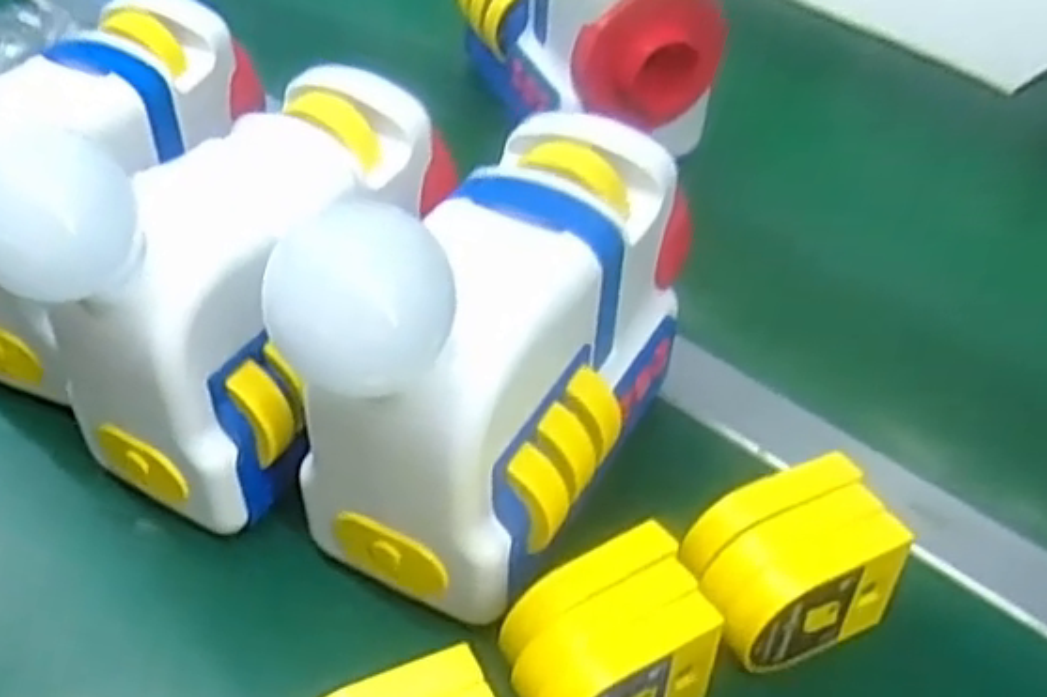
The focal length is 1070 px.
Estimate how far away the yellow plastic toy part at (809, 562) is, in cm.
43.6
